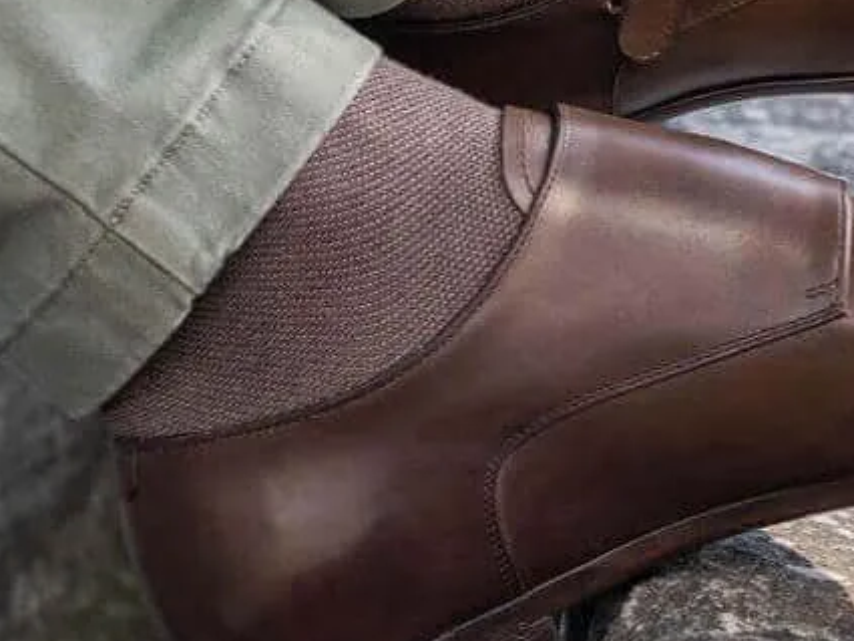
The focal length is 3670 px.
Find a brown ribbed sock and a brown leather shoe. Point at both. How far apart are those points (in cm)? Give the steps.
Brown ribbed sock: at (342, 268), depth ≈ 79.1 cm
Brown leather shoe: at (680, 400), depth ≈ 79.6 cm
Offset in the image plane ≈ 7.9 cm
Depth offset = 79.6 - 79.1 = 0.5 cm
Distance = sqrt(offset in the image plane^2 + depth offset^2) = sqrt(7.9^2 + 0.5^2) = 7.9 cm
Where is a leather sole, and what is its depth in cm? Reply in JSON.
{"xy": [529, 625], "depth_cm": 81.6}
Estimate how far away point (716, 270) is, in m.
0.802
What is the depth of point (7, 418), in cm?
123.0
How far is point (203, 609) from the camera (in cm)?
80.3
